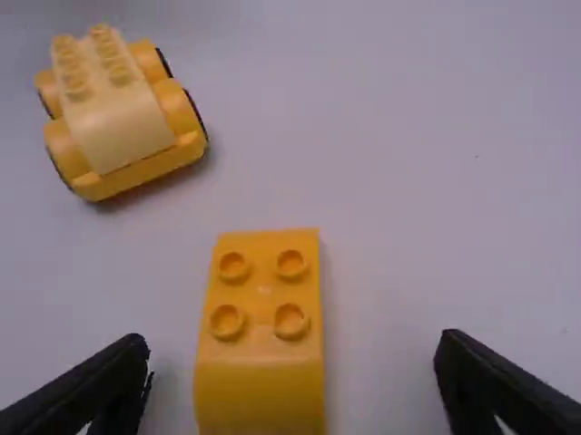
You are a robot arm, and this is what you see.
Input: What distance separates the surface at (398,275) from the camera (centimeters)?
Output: 12.1
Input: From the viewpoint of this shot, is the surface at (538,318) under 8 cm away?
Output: nope
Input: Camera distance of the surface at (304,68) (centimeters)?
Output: 21.0
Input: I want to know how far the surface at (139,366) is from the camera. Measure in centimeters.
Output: 8.6
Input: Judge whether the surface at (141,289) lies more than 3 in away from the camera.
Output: yep
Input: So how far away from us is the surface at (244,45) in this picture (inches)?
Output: 9.2
